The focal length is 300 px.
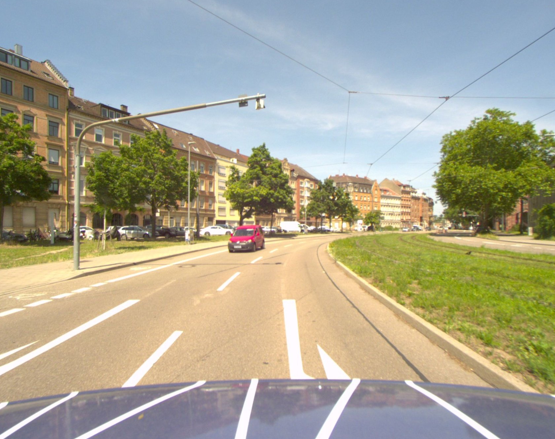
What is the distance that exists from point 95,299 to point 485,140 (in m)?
51.2

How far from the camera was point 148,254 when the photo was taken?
17319 millimetres

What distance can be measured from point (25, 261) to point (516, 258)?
2213 centimetres

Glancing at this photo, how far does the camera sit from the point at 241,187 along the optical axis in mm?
39980

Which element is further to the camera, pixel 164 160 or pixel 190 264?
pixel 164 160

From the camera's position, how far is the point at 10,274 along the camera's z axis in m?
9.62

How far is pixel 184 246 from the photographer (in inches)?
932

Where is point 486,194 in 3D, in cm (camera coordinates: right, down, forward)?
(2616, -301, 4034)

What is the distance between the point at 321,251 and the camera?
63.5ft

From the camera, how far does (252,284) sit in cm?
867

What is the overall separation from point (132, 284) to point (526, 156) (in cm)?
4998

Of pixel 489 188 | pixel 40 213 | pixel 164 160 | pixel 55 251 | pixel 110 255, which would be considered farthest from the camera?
pixel 489 188

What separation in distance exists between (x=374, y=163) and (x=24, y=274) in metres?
19.1

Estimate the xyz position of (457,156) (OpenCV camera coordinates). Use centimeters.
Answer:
(2413, -847, 4306)

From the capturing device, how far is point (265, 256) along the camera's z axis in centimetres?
1635

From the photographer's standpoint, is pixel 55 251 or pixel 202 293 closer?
pixel 202 293

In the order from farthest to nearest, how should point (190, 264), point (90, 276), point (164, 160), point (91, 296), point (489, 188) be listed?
point (489, 188) → point (164, 160) → point (190, 264) → point (90, 276) → point (91, 296)

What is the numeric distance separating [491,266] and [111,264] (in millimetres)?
15340

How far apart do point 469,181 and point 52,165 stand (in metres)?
50.9

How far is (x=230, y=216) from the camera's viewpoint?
6256 cm

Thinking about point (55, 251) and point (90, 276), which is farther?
point (55, 251)

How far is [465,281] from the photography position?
8809mm

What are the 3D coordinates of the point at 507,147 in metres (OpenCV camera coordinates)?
(29.58, -9.20, 41.81)
